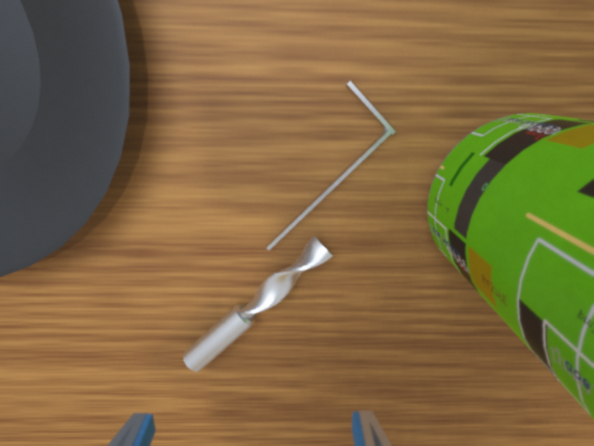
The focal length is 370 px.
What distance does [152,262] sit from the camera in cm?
17.7

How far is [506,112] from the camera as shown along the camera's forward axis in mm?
156

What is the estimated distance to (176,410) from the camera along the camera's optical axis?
209 millimetres

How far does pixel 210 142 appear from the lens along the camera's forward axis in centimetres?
15.8

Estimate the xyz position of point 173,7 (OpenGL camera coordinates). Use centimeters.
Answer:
(-4.6, 8.0, -14.0)

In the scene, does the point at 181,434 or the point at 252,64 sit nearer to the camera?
the point at 252,64

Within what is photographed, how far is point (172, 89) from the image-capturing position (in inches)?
5.90

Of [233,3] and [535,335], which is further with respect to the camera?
[233,3]

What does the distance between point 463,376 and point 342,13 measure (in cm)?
19.1

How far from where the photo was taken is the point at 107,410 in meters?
0.208

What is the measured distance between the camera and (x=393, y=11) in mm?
142

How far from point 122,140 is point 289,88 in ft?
0.220

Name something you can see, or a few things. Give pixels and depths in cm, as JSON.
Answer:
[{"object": "hex key", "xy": [348, 168], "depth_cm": 16.0}]

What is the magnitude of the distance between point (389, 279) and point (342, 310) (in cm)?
2.8

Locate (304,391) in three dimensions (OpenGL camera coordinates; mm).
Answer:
(4, -93, -206)

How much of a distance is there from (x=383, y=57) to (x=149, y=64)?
9.2cm

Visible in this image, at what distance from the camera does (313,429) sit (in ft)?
0.712

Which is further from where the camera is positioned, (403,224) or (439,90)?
(403,224)
